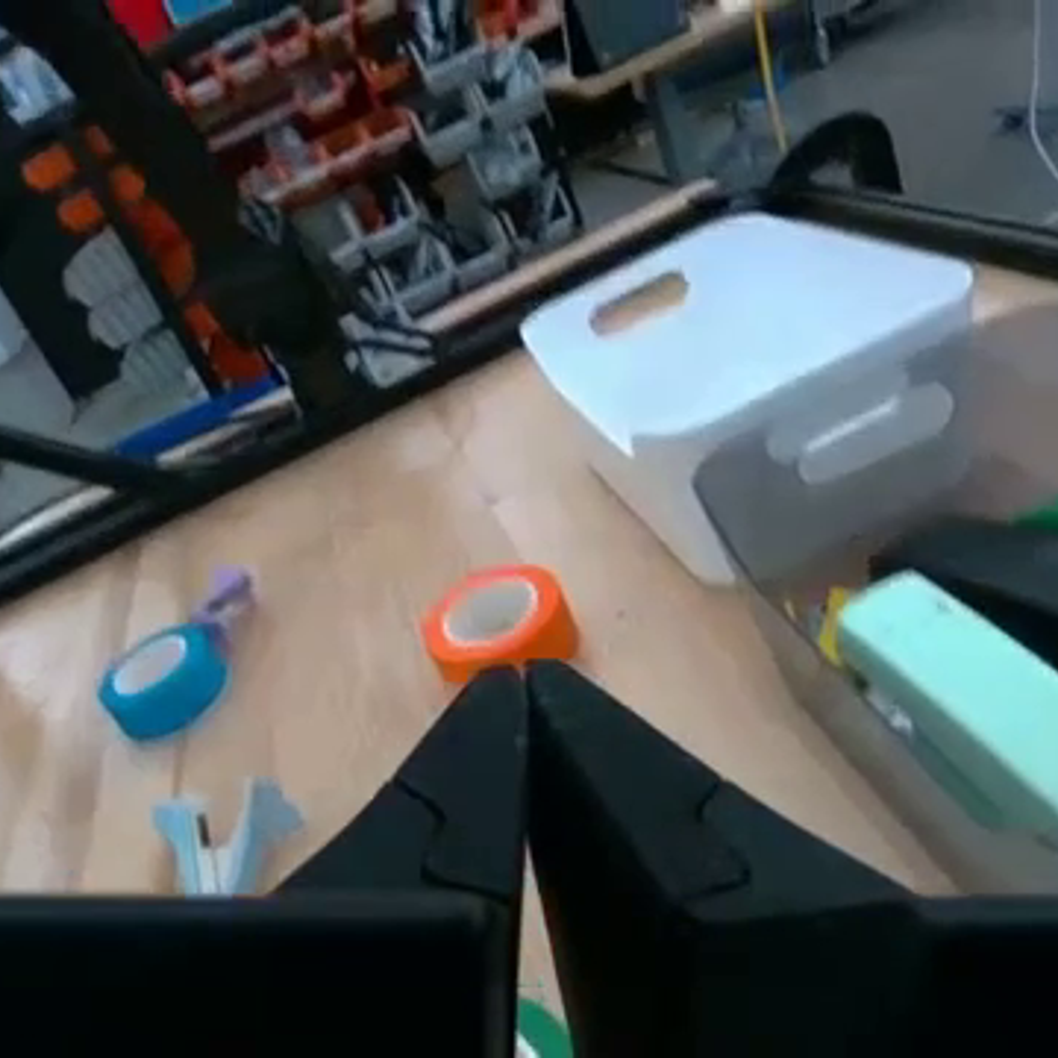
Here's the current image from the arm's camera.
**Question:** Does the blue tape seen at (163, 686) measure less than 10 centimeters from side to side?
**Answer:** yes

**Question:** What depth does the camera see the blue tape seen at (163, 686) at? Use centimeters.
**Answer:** It's roughly 46.9 centimeters from the lens.

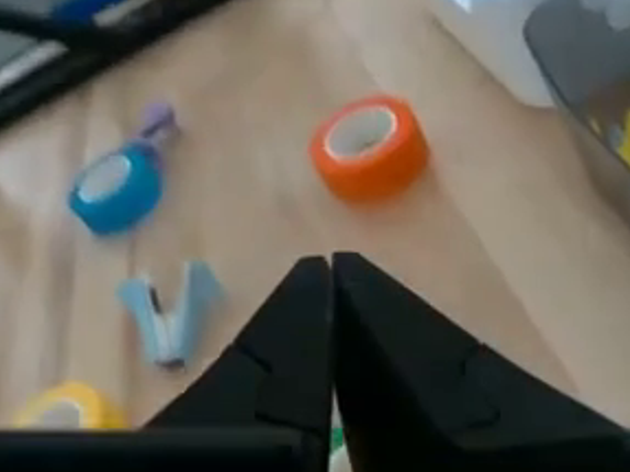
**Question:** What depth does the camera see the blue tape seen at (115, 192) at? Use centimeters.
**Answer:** It's roughly 48.0 centimeters from the lens.

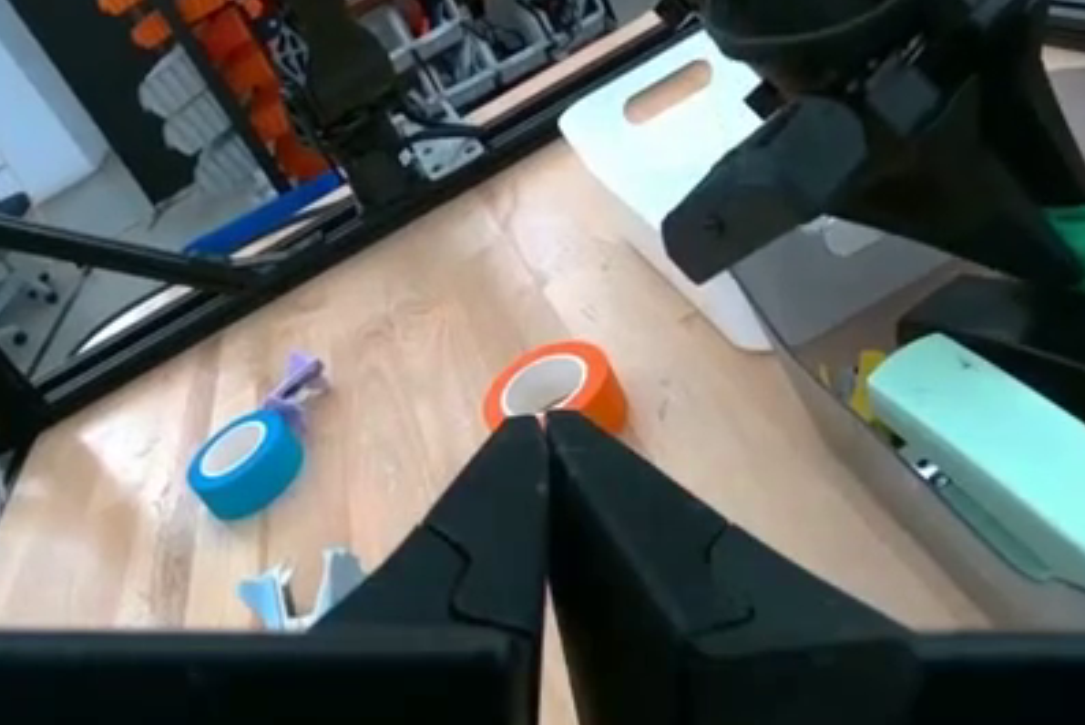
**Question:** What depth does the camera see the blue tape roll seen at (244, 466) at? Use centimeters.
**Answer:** It's roughly 47.4 centimeters from the lens.

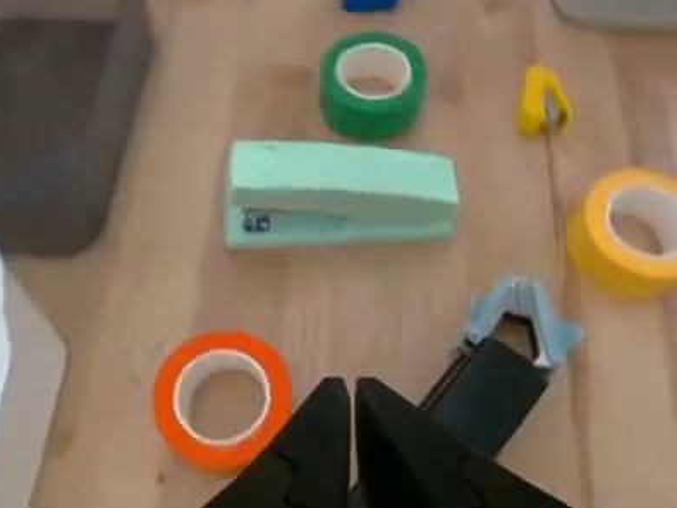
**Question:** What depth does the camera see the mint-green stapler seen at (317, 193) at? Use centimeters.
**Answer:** It's roughly 25.8 centimeters from the lens.

